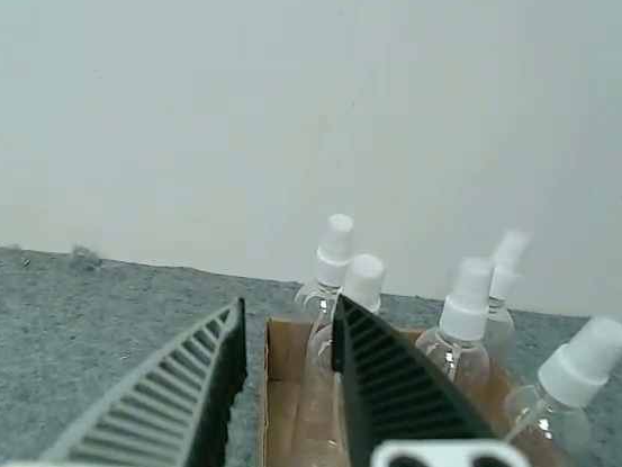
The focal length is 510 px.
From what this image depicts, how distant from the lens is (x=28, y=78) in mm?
444

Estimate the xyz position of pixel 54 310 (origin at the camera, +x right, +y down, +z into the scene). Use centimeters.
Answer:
(-21.7, 6.5, 42.6)

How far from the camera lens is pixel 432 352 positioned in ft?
0.94

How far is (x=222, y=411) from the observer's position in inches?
4.06

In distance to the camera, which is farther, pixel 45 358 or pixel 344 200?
pixel 344 200

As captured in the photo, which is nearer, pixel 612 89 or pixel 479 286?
pixel 479 286

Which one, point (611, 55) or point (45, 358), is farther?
point (611, 55)

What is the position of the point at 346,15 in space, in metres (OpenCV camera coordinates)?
(0.030, -0.183, 0.425)

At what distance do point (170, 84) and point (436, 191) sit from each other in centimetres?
26.7

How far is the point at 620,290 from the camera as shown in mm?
534

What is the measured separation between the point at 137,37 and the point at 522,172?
369 millimetres

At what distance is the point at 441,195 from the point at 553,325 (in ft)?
0.58

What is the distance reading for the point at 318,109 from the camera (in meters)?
0.46

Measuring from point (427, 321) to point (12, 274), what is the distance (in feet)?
1.29

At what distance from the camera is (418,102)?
45.6 cm

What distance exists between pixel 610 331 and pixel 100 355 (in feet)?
1.09

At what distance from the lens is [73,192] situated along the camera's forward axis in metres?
0.49

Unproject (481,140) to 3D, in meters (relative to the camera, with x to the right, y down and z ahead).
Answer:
(0.157, -0.086, 0.470)

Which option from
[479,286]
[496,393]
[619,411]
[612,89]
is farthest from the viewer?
[612,89]

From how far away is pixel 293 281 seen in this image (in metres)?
0.53

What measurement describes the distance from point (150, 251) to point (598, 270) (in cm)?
45.6

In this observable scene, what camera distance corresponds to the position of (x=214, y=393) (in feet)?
0.32

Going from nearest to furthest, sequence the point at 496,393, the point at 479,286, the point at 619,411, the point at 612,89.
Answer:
the point at 479,286
the point at 496,393
the point at 619,411
the point at 612,89
